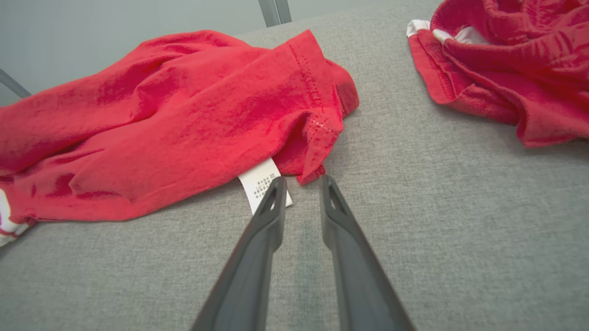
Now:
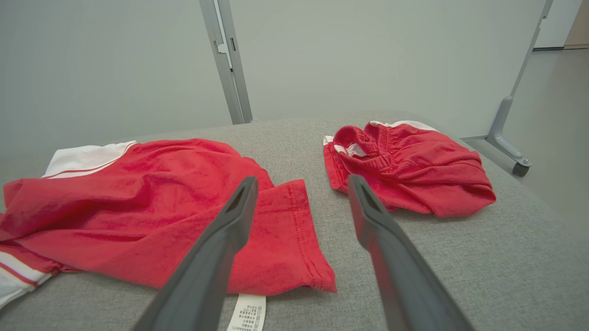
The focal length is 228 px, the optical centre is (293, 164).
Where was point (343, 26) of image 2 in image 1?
out of view
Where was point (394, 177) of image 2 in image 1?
[579, 77]
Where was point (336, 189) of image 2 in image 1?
[441, 105]
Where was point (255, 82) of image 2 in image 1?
out of view
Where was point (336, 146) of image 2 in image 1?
[437, 32]
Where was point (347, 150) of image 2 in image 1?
[457, 38]
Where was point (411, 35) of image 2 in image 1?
out of view
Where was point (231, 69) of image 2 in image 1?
out of view
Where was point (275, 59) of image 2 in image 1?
out of view
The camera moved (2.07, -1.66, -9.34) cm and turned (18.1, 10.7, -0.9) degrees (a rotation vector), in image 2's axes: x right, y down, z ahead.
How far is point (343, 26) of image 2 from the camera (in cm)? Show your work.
Same point in image 1: out of view, so can't triangulate
Estimated depth ≈ 66.9 cm
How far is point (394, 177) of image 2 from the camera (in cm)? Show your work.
Same point in image 1: (579, 77)
Lens distortion: too large to triangulate
Estimated depth ≈ 23.2 cm
